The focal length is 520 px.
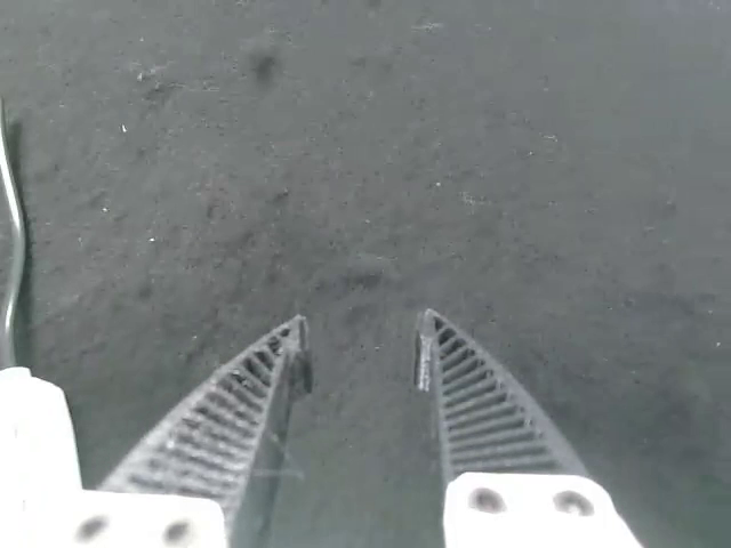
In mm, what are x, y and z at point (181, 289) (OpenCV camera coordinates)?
(-68, 9, 200)

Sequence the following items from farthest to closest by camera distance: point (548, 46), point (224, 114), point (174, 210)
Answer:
point (548, 46) → point (224, 114) → point (174, 210)

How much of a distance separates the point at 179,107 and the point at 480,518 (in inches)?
8.80

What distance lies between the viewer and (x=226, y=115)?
240mm

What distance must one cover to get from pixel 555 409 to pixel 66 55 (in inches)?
10.73

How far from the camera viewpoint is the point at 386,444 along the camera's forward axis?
17.5 centimetres

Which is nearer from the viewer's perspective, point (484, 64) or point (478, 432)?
point (478, 432)

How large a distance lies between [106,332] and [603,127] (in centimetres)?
22.8

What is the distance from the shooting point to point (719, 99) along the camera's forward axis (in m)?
0.25

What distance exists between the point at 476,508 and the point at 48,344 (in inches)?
6.79

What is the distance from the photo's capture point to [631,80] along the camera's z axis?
25.3cm

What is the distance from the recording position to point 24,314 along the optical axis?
194 mm

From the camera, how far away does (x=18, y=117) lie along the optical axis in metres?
0.24

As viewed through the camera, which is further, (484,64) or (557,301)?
(484,64)

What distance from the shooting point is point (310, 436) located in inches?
6.94

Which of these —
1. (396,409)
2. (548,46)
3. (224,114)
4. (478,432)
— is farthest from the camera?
(548,46)

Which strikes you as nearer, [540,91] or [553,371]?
[553,371]

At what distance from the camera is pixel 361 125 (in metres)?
0.24

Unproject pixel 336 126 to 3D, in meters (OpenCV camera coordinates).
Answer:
(-0.010, -0.064, 0.238)

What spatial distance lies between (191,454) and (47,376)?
0.12 metres

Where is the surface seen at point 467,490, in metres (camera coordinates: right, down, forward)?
(0.016, 0.033, 0.078)

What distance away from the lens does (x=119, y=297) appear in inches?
7.79

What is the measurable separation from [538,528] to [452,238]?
5.81 inches
